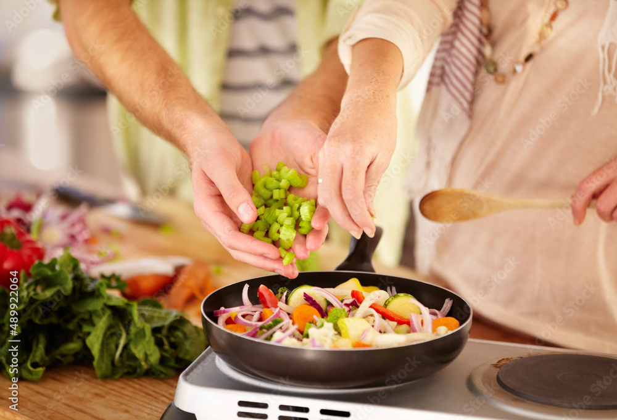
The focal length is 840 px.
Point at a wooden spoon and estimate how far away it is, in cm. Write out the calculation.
Pixel: (477, 204)
Opposite edges: (420, 205), (594, 203)
Span in pixels = √((594 - 420)² + (205 - 203)²) = 174 px
True span ≈ 19.4 cm
Distance from the camera = focal length × true span / span in pixels = 840 × 19.4 / 174 = 93.7 cm
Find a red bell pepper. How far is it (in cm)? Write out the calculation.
Pixel: (381, 309)
Opposite edges: (351, 293), (408, 324)
Span in pixels = √((408 - 351)² + (324 - 293)²) = 65 px
True span ≈ 6.1 cm
Distance from the camera = focal length × true span / span in pixels = 840 × 6.1 / 65 = 78.8 cm
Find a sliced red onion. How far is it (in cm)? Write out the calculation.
Pixel: (236, 309)
Opposite edges: (213, 312), (262, 308)
Span in pixels = √((262 - 213)² + (312 - 308)²) = 49 px
True span ≈ 4.7 cm
Distance from the camera = focal length × true span / span in pixels = 840 × 4.7 / 49 = 80.6 cm
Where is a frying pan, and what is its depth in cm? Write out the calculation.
Pixel: (337, 359)
Opposite edges: (207, 335), (468, 331)
Span in pixels = √((468 - 207)² + (335 - 331)²) = 261 px
True span ≈ 21.9 cm
Distance from the camera = focal length × true span / span in pixels = 840 × 21.9 / 261 = 70.5 cm
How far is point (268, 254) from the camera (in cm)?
82.6
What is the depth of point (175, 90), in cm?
100.9
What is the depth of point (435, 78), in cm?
117.3
